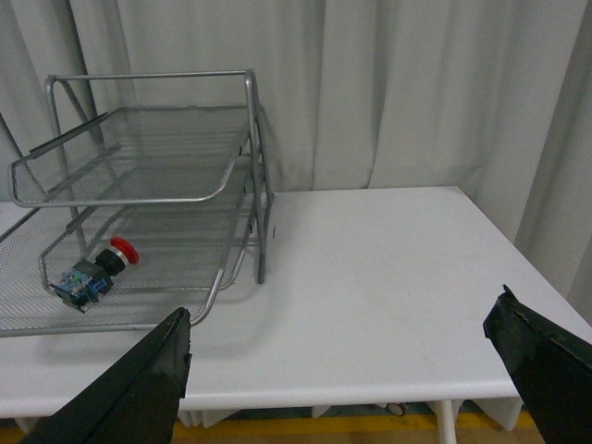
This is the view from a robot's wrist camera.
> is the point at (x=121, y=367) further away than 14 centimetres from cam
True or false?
false
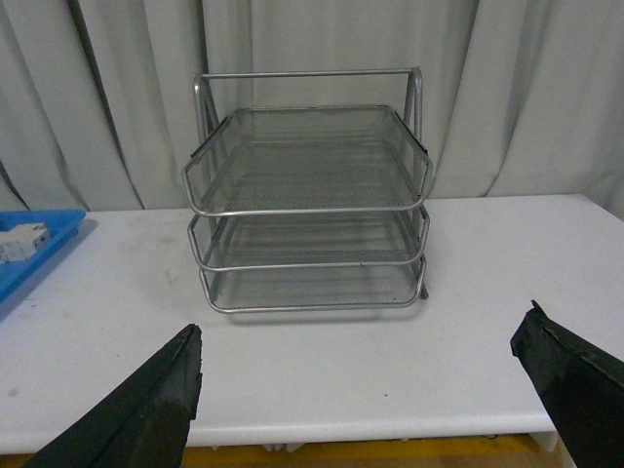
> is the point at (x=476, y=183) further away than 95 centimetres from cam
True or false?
false
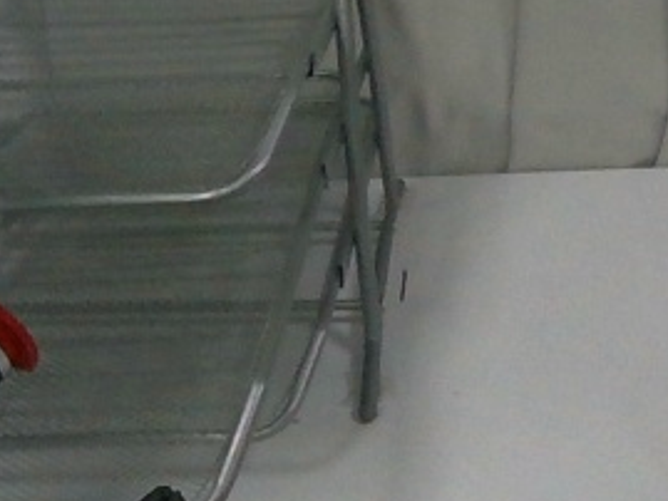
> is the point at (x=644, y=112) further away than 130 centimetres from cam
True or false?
false
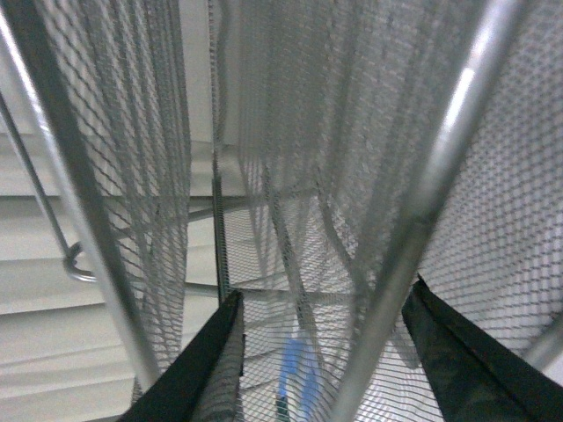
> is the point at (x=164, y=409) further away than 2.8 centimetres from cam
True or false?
true
